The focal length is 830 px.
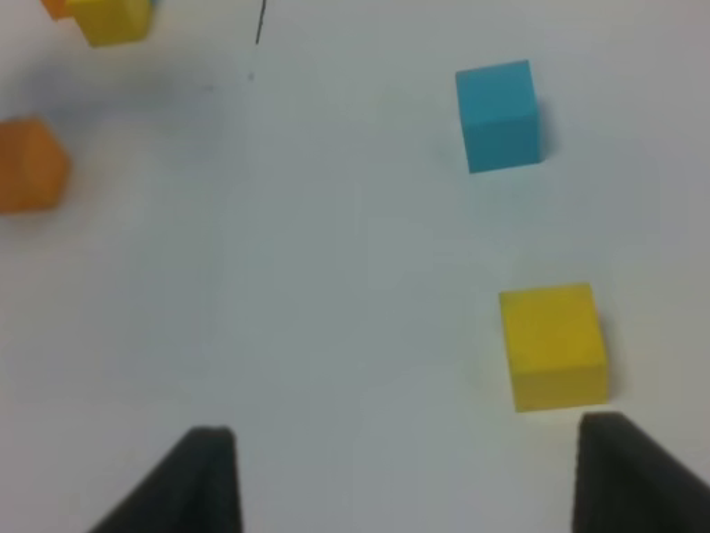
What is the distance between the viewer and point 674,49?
0.48 metres

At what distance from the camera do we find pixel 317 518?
14.22 inches

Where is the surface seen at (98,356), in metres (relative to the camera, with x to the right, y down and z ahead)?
(-0.133, 0.047, 0.438)

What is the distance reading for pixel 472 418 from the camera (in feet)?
1.22

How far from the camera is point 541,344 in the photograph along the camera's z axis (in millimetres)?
356

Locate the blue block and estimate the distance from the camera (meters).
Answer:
(500, 115), 0.429 meters

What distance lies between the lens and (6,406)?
0.43m

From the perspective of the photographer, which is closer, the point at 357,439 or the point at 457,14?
the point at 357,439

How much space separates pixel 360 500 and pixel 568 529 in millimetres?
87

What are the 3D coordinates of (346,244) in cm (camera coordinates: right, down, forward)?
(-0.4, -1.2, 44.7)

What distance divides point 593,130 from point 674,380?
15.5 centimetres

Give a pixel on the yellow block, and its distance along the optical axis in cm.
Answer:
(551, 348), 35.3 cm

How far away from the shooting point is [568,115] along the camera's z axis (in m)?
0.47

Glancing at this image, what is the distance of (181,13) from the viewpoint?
1.968ft

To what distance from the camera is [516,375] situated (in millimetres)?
352

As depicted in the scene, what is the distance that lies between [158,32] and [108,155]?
0.380ft

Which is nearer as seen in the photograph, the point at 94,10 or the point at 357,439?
the point at 357,439

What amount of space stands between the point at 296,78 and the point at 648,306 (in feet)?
0.88

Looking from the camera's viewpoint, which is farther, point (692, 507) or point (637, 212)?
point (637, 212)
